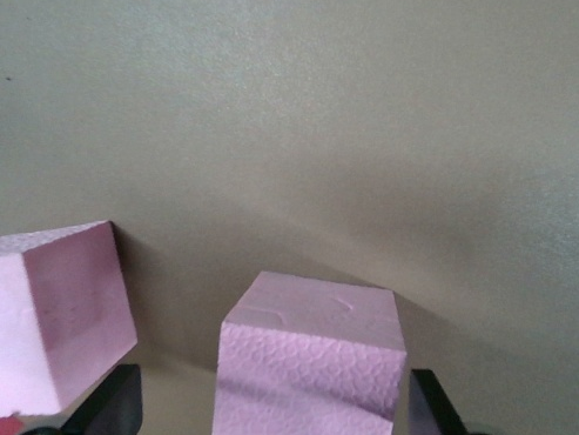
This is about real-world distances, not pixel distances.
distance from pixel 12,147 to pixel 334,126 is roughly 15.4 cm
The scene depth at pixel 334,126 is 19.4 cm.
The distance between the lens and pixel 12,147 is 22.1 cm.
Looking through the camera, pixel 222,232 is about 21.0 cm away.
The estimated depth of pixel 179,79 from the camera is 20.1 cm.
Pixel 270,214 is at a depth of 20.5 cm.
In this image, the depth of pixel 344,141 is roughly 19.4 cm.
